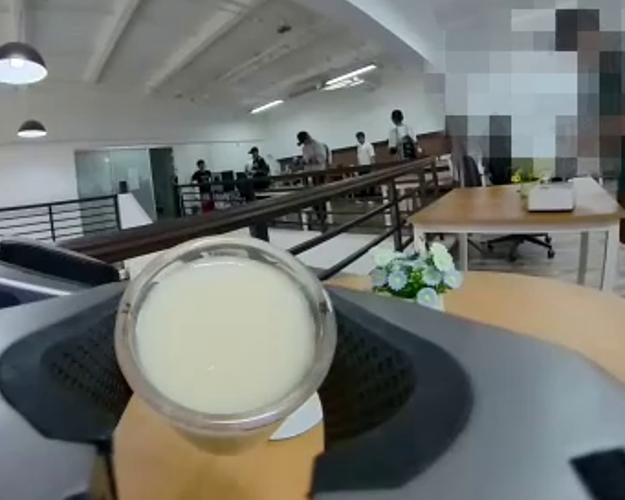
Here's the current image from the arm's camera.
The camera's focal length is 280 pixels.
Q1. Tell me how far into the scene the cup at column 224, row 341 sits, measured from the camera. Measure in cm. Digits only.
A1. 7.7

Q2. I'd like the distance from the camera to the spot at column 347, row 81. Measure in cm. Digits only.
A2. 521.0

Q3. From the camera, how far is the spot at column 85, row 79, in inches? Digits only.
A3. 144.9

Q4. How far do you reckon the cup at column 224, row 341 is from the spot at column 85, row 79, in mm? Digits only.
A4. 6714

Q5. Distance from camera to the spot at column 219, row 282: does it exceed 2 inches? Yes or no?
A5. Yes.

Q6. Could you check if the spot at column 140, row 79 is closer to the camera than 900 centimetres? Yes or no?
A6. Yes.

